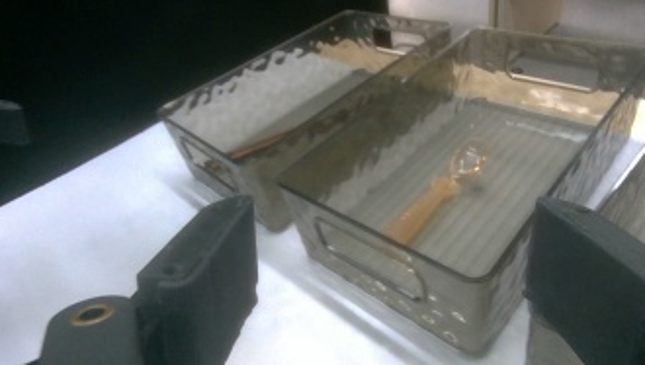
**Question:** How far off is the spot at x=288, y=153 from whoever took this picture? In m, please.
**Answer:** approx. 0.323 m

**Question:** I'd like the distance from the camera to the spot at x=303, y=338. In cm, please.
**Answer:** approx. 27.3 cm

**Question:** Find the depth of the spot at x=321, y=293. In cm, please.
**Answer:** approx. 29.7 cm

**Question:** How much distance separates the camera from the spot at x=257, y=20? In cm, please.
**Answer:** approx. 104.3 cm

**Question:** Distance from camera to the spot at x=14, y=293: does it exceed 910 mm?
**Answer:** no

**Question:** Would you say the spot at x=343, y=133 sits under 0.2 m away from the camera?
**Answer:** no

